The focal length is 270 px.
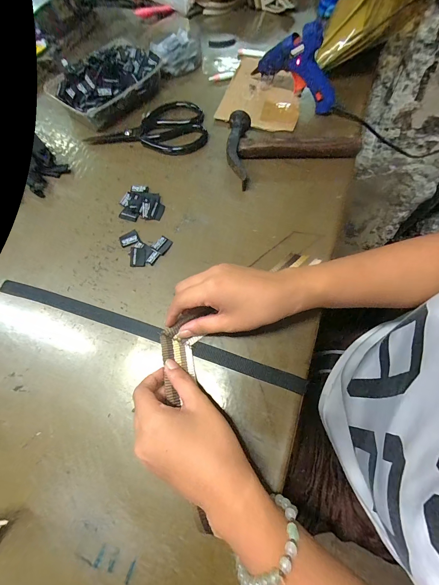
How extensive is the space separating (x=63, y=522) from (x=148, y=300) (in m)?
0.217

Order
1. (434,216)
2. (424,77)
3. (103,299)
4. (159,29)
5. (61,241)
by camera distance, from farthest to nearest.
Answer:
(434,216) → (159,29) → (424,77) → (61,241) → (103,299)

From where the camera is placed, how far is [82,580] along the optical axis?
223 mm

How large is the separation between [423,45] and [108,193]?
1.614 feet

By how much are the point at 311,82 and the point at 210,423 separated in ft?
1.576

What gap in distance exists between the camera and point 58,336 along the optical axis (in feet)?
1.003

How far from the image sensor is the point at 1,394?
0.931 ft

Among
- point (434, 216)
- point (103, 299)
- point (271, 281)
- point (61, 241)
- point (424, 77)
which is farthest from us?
point (434, 216)

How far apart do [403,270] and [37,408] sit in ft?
1.314

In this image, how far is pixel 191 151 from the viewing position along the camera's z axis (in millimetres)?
404

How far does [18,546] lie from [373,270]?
414mm

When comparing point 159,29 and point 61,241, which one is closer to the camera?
point 61,241

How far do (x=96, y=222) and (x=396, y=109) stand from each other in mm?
514

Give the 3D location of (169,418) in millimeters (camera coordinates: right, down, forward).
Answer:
(-39, 99, 210)

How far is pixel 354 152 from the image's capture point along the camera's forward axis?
0.375 m

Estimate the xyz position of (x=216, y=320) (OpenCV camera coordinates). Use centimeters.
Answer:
(-0.3, 2.8, 26.9)

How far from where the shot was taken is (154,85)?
443 millimetres

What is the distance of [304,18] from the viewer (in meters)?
0.550

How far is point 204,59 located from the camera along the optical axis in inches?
19.44

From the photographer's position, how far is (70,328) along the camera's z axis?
0.308 metres

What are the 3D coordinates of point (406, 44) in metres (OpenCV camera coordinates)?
(0.286, -0.380, 0.410)

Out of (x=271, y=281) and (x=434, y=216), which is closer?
(x=271, y=281)

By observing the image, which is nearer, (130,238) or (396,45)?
(130,238)
